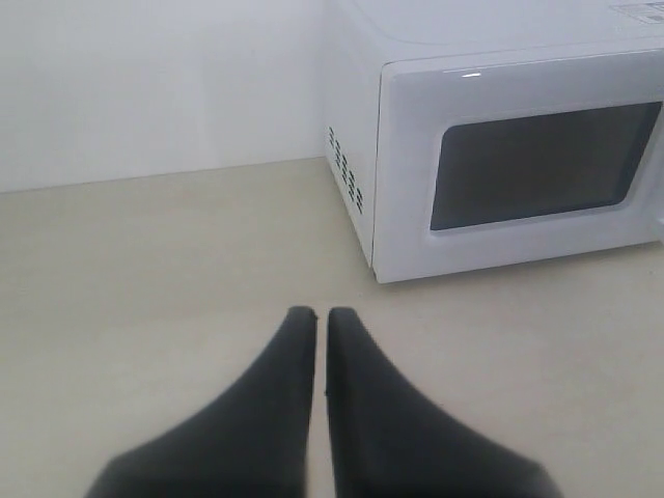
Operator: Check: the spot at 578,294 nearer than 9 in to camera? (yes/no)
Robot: No.
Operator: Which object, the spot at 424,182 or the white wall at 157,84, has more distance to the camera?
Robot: white wall at 157,84
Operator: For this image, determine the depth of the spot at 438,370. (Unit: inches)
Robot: 19.1
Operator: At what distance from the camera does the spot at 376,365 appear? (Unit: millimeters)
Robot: 89
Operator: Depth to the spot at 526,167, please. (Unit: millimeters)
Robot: 495
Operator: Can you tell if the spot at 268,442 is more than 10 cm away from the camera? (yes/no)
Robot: No.
